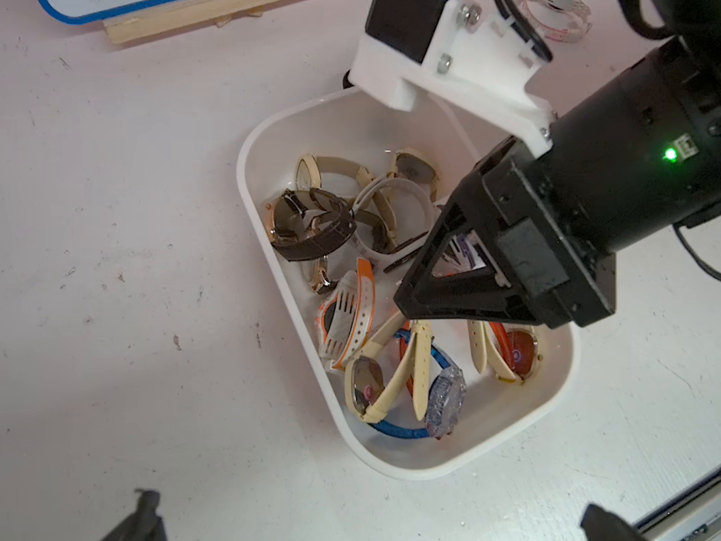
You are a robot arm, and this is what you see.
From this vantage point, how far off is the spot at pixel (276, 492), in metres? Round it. ~0.29 metres
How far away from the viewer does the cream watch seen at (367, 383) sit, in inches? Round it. ~12 inches
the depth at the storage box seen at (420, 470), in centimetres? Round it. ~25 centimetres
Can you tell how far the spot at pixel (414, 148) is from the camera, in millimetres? ~372 millimetres
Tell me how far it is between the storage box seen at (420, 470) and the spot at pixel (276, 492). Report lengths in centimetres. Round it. ~10 centimetres
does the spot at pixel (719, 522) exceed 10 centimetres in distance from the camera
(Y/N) Y
